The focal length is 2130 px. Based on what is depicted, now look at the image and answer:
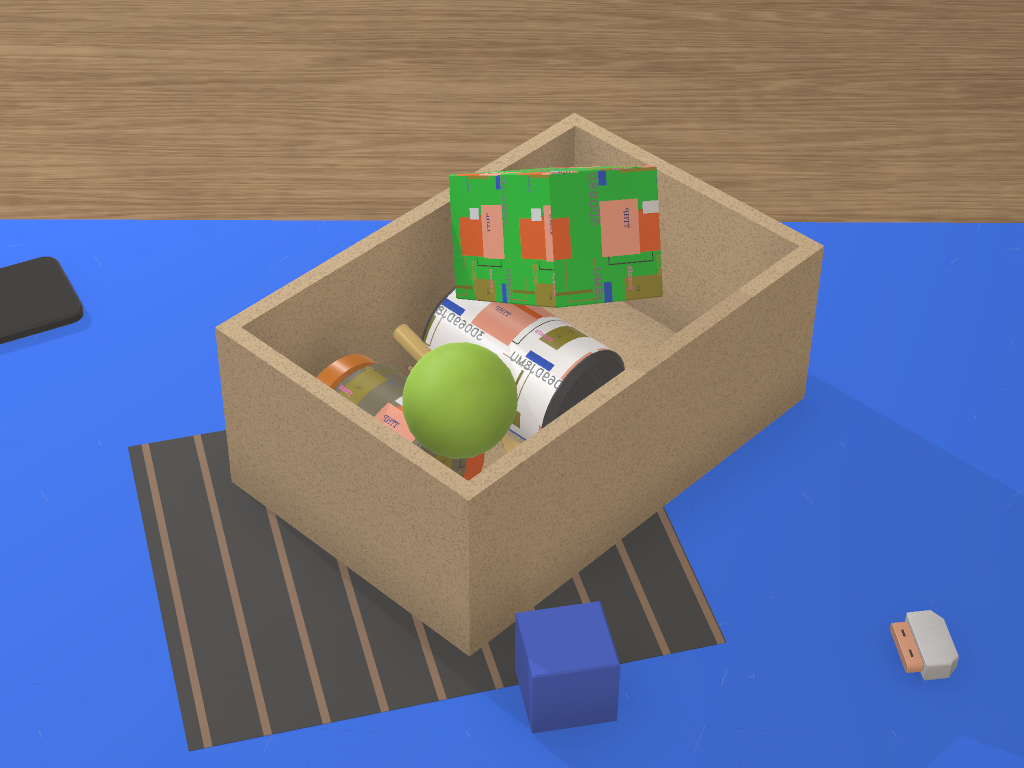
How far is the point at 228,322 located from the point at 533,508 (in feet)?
0.676

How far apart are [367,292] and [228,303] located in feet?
0.549

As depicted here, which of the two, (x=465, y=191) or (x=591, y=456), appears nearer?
(x=591, y=456)

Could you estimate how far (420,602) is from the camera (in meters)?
1.183

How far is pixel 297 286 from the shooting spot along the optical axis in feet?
4.022

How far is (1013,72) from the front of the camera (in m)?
2.736

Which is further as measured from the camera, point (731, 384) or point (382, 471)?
point (731, 384)

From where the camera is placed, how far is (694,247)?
4.353 ft

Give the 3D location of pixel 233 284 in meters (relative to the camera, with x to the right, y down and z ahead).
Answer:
(-0.186, -0.066, 1.420)

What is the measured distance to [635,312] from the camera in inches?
54.95

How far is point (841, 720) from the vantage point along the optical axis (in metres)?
1.142

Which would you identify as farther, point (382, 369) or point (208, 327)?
point (208, 327)

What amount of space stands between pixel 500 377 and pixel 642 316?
25.9 centimetres

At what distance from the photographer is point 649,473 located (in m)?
1.230

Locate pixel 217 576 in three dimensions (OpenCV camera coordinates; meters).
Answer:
(-0.168, 0.110, 1.218)

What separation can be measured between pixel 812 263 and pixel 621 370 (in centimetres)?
13.0

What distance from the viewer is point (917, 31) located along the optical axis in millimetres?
2809
